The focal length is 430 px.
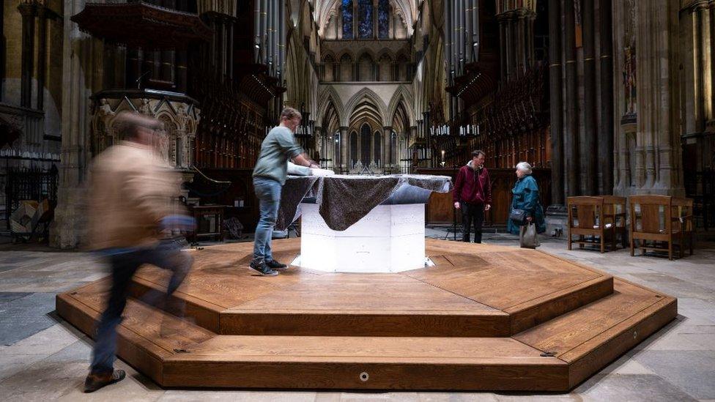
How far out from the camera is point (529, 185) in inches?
210

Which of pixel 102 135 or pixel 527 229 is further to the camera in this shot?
pixel 102 135

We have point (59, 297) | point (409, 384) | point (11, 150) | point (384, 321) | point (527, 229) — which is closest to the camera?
point (409, 384)

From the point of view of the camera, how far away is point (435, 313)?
253 centimetres

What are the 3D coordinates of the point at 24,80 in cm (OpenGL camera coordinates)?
(-1183, 429, -1530)

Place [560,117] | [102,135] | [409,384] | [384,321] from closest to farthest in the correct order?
[409,384]
[384,321]
[102,135]
[560,117]

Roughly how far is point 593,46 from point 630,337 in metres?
8.01

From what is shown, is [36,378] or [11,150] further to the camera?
[11,150]

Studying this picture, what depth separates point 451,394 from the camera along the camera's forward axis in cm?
213

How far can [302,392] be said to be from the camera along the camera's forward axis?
214cm

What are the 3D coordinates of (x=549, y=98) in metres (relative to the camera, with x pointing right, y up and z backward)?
(4.56, 2.43, -10.22)

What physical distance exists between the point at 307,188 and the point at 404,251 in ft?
3.36

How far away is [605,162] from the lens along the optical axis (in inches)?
339

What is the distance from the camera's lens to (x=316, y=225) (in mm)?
3885

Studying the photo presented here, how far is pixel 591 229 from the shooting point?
270 inches

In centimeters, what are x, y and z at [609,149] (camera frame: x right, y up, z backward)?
(501, 102, -858)

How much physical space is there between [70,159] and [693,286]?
9190 millimetres

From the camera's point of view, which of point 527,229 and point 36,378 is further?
point 527,229

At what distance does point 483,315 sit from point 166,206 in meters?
1.87

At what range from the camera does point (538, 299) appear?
2.81m

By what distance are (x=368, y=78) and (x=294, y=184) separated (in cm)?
3422

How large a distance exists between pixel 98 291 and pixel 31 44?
649 inches

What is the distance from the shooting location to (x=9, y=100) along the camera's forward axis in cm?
1516
